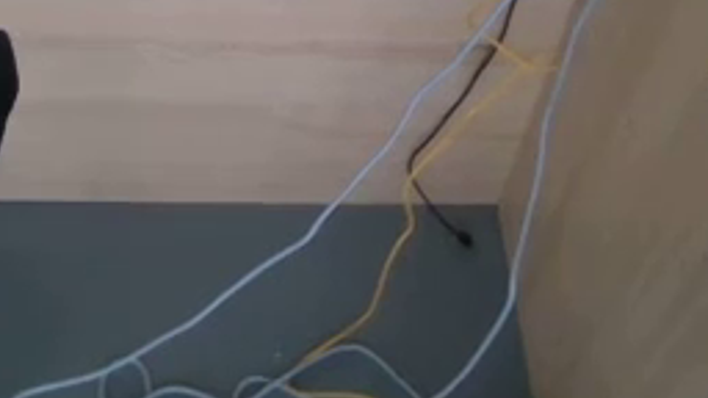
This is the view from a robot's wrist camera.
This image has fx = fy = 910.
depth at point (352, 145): 1.25 m.
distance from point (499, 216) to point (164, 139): 0.50 m.
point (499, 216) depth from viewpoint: 1.36 m.
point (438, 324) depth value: 1.26 m.
